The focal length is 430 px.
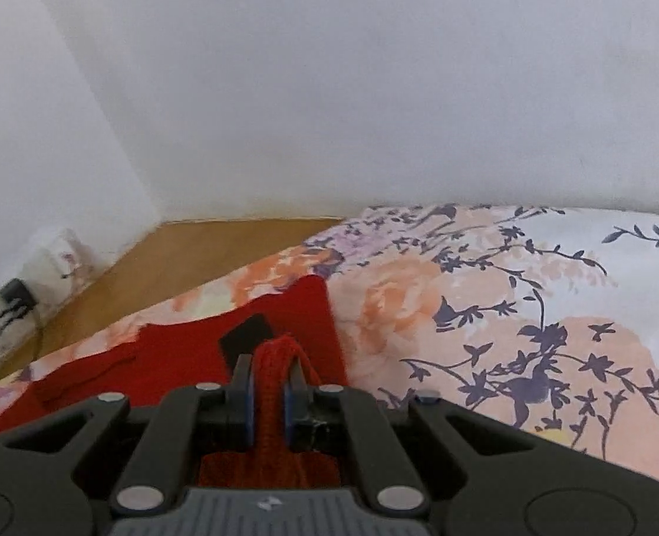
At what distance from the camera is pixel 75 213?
0.595 m

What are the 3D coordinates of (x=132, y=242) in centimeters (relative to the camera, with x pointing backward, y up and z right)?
(-68.4, 4.4, -32.9)

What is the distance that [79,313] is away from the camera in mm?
548

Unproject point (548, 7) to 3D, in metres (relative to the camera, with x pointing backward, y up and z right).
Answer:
(-0.251, 0.187, 0.168)

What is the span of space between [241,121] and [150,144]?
7.96 inches

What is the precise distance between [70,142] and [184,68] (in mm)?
253

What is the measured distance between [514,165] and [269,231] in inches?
12.36

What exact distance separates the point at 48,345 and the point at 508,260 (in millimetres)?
562

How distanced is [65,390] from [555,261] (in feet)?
1.487

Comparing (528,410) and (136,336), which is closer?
(528,410)

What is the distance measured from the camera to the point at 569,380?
8.77 inches

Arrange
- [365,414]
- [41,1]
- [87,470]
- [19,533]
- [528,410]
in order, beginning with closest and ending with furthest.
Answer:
[19,533] < [87,470] < [365,414] < [528,410] < [41,1]

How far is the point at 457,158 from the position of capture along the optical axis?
0.379 m

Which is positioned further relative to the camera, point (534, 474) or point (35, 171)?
point (35, 171)

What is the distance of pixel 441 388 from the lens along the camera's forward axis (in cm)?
25.4

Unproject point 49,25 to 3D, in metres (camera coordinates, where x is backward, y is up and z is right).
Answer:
(-0.507, 0.389, -0.429)

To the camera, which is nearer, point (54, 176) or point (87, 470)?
point (87, 470)

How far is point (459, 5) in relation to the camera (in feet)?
0.940

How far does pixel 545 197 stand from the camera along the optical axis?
35.3cm

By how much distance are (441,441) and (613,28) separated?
0.319 metres

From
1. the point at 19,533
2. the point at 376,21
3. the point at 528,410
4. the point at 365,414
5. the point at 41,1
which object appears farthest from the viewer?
the point at 41,1

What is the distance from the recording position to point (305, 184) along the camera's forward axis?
0.503m

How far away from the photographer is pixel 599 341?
0.235m
